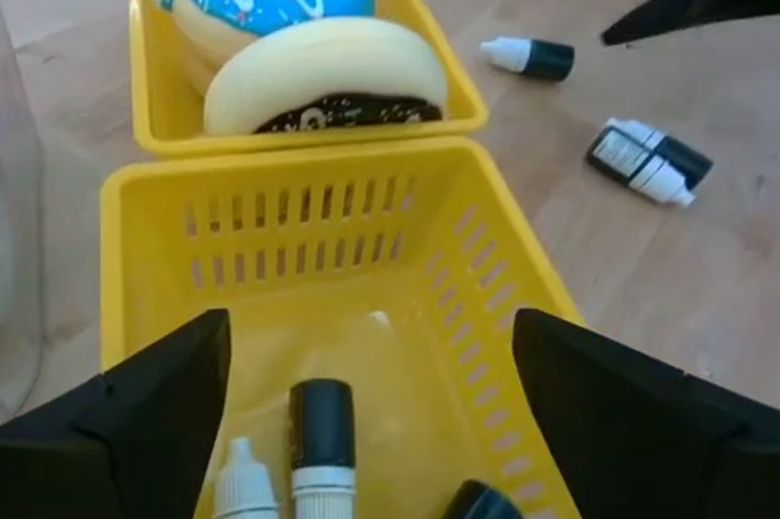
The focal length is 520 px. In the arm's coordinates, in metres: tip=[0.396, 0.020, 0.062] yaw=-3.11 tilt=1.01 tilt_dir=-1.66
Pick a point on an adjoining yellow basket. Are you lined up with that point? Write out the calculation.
Adjoining yellow basket: pixel (362, 252)
Where the gripper would land if it went straight down: (327, 405)
Gap right in the picture ≈ 0.014 m
Gap up in the picture ≈ 0.057 m
Picture right, in the arm's axes = (cos(yaw), sin(yaw)) = (cos(-3.11), sin(-3.11)) = (-1.000, -0.032)
Picture up, in the arm's axes = (-sin(yaw), cos(yaw)) = (0.032, -1.000)
Move = gap right × picture right + gap up × picture up = 0.014 × (-1.000, -0.032) + 0.057 × (0.032, -1.000) = (-0.012, -0.057) m
New position = tip + move = (0.396, 0.020) + (-0.012, -0.057) = (0.384, -0.037) m
Distance to move = √((-0.012)² + (-0.057)²) = 0.058 m
Lined up (within 0.02 m)? 0.058 ≥ 0.02, so no
